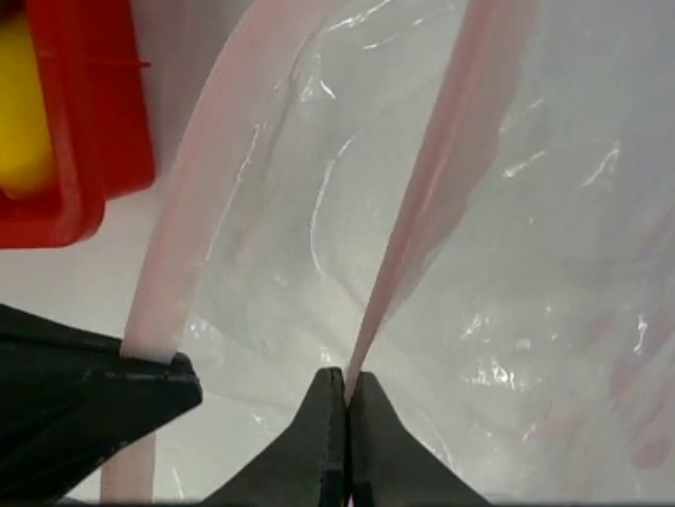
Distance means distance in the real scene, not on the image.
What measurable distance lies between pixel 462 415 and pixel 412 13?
18.3 centimetres

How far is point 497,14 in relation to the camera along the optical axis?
0.277m

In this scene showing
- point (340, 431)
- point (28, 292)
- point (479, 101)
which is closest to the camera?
point (340, 431)

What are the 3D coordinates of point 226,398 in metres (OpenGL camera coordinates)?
(-0.060, -0.078, -0.365)

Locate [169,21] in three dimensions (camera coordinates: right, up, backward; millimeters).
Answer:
(-81, 111, -335)

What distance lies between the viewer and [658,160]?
0.270m

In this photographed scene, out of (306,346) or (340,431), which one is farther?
(306,346)

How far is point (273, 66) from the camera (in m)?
0.316

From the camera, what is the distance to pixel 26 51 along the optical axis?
29.2cm

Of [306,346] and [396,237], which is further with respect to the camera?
[306,346]

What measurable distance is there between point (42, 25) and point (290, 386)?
198mm

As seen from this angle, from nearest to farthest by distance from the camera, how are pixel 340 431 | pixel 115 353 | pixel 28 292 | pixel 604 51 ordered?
pixel 340 431
pixel 115 353
pixel 604 51
pixel 28 292

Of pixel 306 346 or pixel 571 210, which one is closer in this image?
pixel 571 210

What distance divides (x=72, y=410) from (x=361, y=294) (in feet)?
0.568

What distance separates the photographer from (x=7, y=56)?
0.292m

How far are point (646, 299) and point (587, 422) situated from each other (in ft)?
0.203

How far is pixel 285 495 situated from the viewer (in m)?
0.079

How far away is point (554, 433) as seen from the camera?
12.00 inches

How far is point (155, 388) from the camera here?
19.1cm

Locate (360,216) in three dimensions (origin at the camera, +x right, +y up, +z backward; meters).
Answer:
(0.011, 0.017, -0.318)

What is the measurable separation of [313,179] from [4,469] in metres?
0.192

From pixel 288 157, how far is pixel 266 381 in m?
0.117

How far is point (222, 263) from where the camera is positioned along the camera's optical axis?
13.83 inches
